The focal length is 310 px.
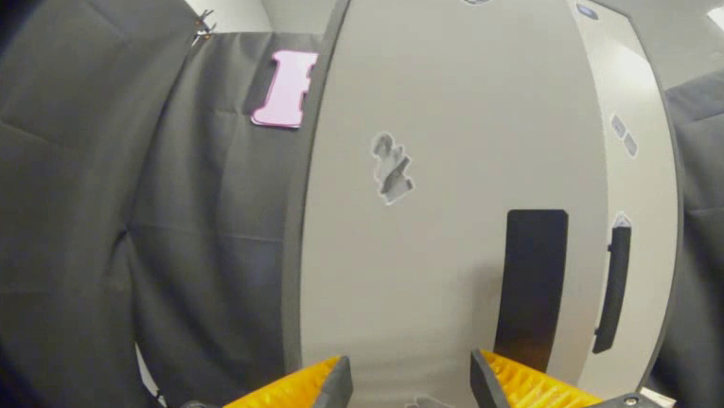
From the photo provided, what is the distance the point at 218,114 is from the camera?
695mm

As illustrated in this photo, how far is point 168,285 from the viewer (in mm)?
634

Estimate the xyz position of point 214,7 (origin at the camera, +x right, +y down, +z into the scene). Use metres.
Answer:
(-0.669, -0.914, 0.894)

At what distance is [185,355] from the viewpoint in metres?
0.626

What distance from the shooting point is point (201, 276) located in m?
0.648

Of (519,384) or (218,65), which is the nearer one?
(519,384)

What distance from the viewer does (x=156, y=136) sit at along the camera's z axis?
0.658 metres

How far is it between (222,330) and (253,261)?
23.0 centimetres

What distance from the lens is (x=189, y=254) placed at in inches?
25.50

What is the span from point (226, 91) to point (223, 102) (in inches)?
1.56

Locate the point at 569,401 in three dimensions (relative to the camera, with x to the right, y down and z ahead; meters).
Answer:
(0.071, 0.085, 0.068)

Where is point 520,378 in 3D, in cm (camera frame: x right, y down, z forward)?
(6.3, 8.5, 9.5)

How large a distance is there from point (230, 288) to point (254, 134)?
0.420m

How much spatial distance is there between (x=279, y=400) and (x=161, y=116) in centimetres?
84.9

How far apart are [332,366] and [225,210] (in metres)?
0.625

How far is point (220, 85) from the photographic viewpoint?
713 mm

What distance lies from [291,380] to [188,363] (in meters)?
0.803

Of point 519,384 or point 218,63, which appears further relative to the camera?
point 218,63

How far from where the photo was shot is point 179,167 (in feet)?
2.186

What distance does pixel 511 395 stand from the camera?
0.278 feet
